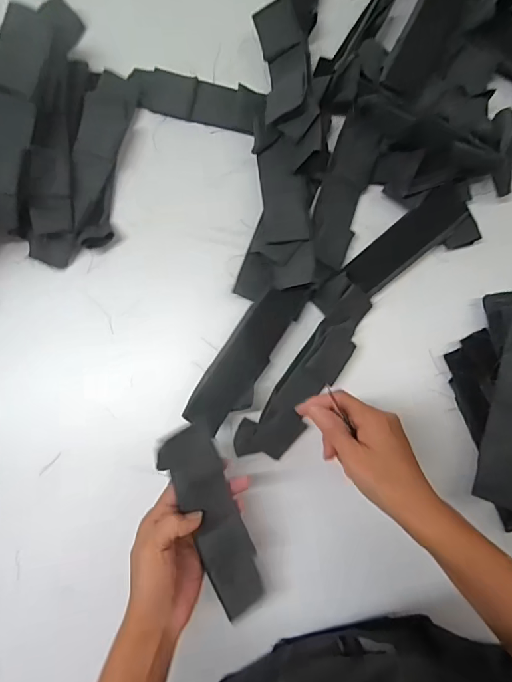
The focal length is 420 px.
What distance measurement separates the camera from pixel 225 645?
444mm

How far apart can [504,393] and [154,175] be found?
0.451 m

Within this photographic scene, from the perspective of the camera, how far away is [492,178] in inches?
18.54

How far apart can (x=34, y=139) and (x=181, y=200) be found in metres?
0.159

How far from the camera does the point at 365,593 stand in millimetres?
451

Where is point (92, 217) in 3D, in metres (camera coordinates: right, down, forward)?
(-0.184, -0.138, 0.474)

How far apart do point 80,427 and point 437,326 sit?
41.7 centimetres

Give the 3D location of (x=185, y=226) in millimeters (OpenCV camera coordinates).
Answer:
(-82, -133, 491)

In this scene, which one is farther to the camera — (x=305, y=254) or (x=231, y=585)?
(x=305, y=254)

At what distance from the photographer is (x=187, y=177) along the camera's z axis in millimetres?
500

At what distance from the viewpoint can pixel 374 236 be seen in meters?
0.481

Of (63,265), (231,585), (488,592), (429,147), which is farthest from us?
(63,265)

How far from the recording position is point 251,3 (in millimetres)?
508

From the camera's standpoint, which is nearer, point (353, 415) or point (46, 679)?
point (353, 415)

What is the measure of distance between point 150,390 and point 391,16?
1.805 feet

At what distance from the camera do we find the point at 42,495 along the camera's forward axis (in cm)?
46.2

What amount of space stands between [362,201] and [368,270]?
0.089 m

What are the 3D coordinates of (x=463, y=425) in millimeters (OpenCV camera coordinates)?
(227, 93, 462)

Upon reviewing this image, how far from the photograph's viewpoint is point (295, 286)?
1.459ft

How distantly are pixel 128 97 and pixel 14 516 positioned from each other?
1.608ft

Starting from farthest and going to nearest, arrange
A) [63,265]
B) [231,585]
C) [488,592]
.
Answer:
[63,265] > [231,585] > [488,592]

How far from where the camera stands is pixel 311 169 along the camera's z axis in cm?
46.9
